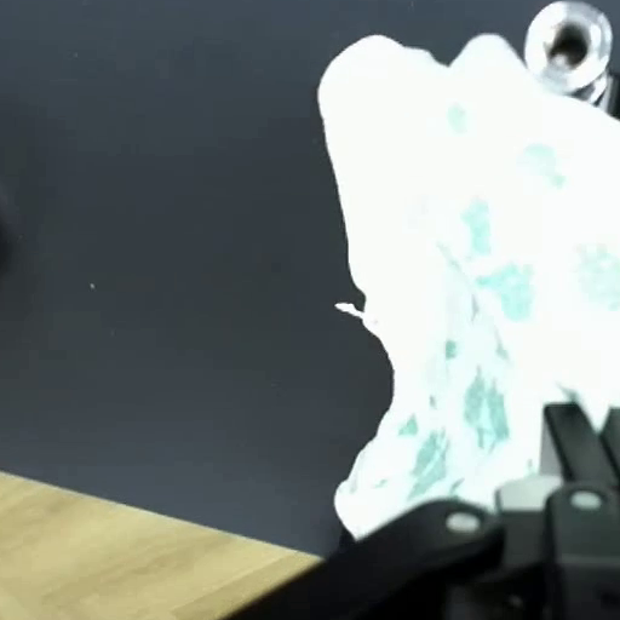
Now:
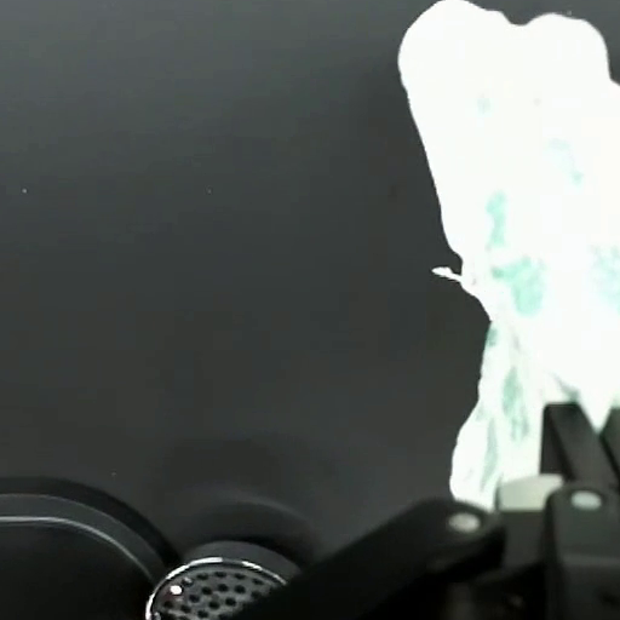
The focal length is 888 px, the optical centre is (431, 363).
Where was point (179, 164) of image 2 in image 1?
out of view
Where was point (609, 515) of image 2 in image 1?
on the gripper
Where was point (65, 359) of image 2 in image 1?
out of view
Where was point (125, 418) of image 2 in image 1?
out of view
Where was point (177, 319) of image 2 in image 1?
out of view
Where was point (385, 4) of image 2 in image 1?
out of view
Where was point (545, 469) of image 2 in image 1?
moved
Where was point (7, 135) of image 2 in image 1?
out of view
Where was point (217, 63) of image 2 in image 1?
out of view
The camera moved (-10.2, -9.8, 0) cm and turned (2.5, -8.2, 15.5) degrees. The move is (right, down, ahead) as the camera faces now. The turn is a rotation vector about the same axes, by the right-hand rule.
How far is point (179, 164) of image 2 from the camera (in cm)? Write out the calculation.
Match in image 1: out of view, so can't triangulate
Depth by eye ≈ 38.8 cm
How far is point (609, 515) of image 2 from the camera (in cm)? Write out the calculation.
Match in image 1: it moves with the camera, so can't triangulate
Depth by eye ≈ 12.4 cm
